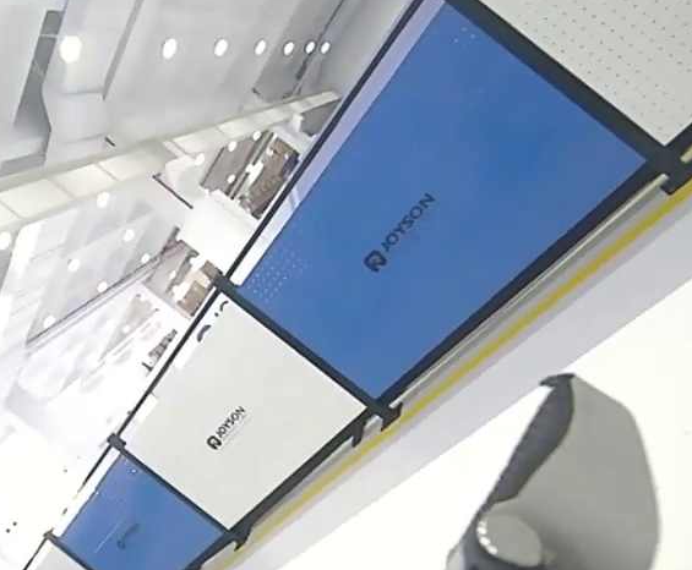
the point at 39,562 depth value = 3.65 m.
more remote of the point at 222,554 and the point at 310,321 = The point at 222,554.
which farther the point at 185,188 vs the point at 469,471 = The point at 185,188.
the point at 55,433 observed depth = 5.54 m.
